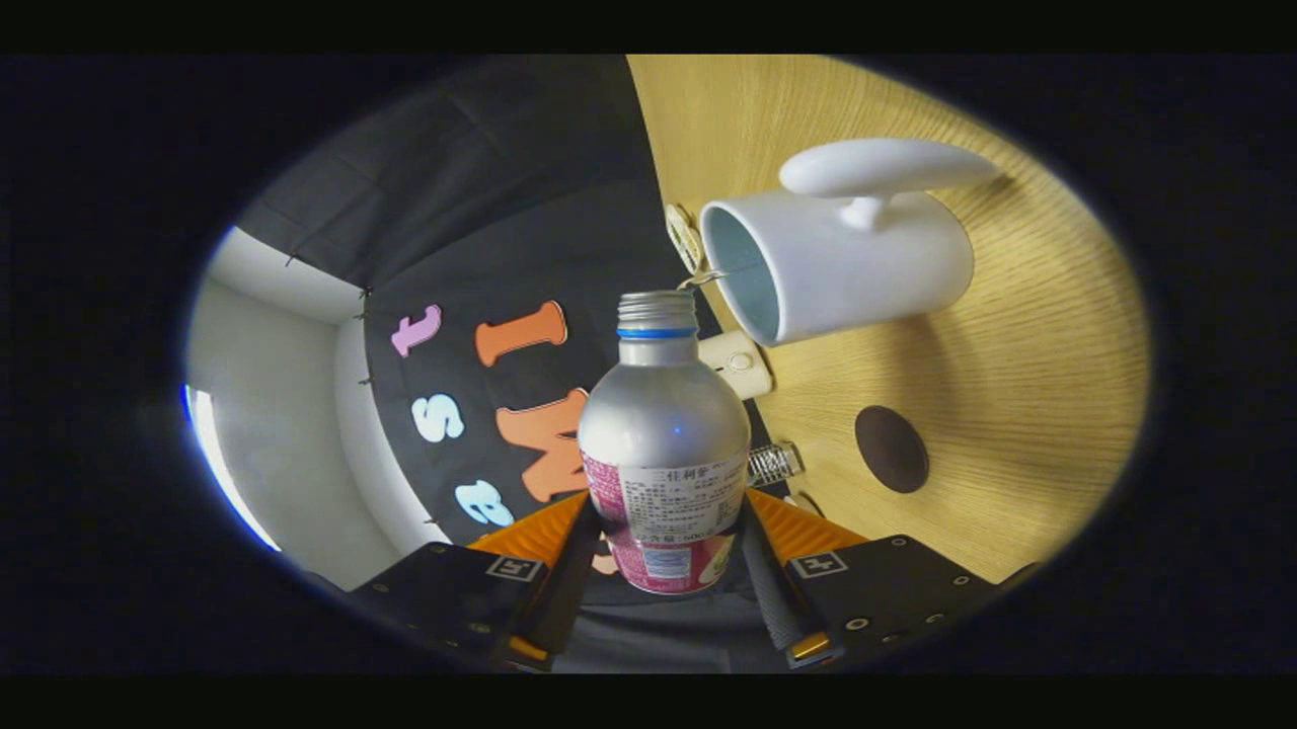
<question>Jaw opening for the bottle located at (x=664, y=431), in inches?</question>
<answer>2</answer>
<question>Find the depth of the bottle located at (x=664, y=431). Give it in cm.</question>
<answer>9</answer>
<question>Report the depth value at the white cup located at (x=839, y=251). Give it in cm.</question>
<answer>7</answer>
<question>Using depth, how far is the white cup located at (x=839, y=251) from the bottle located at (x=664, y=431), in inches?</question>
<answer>3</answer>
